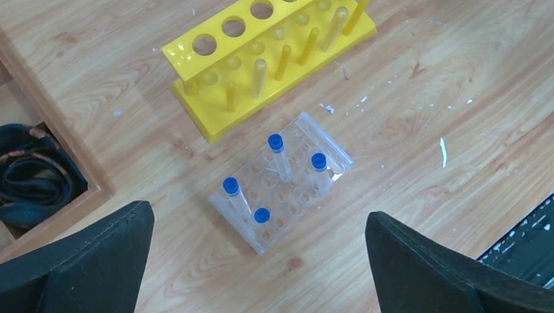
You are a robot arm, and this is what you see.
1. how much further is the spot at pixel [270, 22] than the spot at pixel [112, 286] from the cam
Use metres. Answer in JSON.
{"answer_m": 0.266}
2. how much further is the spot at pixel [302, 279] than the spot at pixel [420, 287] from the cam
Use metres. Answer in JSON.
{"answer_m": 0.321}
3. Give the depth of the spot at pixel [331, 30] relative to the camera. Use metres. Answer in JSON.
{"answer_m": 0.419}
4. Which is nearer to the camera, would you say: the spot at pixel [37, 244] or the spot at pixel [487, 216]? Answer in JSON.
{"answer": "spot at pixel [37, 244]"}
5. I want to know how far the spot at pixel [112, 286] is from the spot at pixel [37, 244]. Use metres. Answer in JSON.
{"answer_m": 0.325}
